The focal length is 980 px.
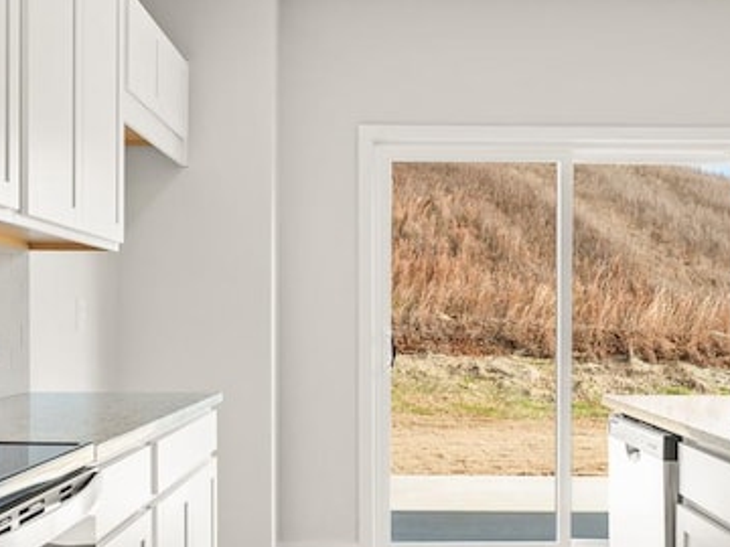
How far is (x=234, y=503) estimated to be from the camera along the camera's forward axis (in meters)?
4.28

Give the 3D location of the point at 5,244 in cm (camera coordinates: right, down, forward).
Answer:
(-107, -8, 306)

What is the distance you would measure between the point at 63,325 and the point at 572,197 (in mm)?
2335

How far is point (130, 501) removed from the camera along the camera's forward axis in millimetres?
2230

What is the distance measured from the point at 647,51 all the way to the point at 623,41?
123 millimetres

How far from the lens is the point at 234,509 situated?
428cm

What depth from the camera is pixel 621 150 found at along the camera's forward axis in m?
4.60

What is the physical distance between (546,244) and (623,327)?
0.55 metres

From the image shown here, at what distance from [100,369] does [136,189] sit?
795 millimetres

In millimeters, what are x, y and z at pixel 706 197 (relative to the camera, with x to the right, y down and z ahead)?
(1643, -369, 4615)

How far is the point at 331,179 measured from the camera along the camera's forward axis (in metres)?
4.57

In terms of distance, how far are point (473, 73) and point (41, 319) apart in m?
2.23

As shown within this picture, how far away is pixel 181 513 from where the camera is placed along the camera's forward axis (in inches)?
108

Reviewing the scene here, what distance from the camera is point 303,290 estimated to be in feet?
14.9

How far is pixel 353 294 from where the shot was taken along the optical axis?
4.54 m

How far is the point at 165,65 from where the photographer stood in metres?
3.91

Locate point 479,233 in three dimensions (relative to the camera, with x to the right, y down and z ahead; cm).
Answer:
(54, -19, 462)

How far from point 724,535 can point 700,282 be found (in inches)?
107
